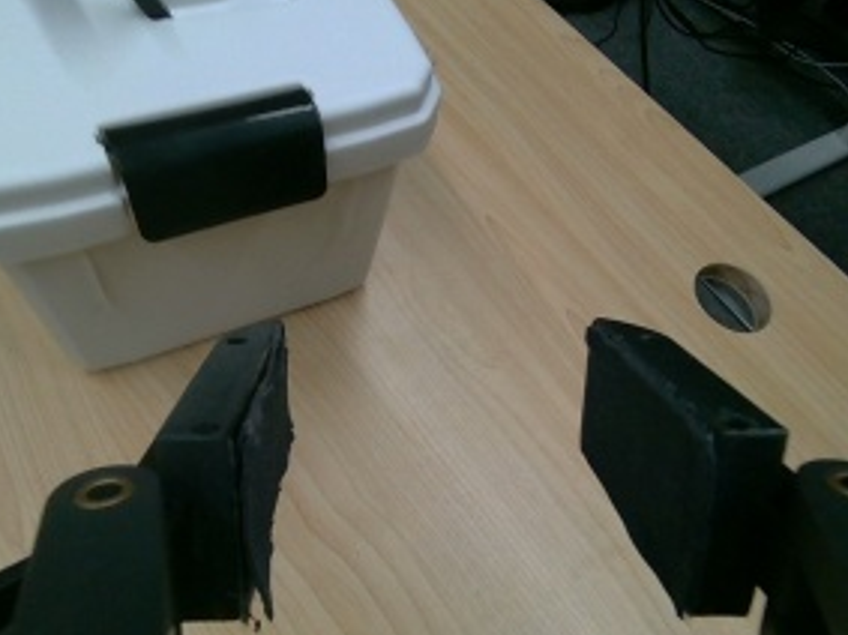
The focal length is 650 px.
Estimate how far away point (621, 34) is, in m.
1.590
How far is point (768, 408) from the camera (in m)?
0.353
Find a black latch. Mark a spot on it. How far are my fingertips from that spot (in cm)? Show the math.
Where the fingertips would meet: at (434, 361), depth: about 11.2 cm
Black latch: at (214, 160), depth: about 20.9 cm
Forward = object depth - fingertip depth = 20.9 - 11.2 = 9.7 cm
Right of the fingertips: about -6.3 cm
Down from the fingertips: about -5.9 cm
Total distance = sqrt(forward^2 + right^2 + down^2) = sqrt(9.7^2 + (-6.3)^2 + (-5.9)^2) = 13.0 cm
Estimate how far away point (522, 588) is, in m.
0.291
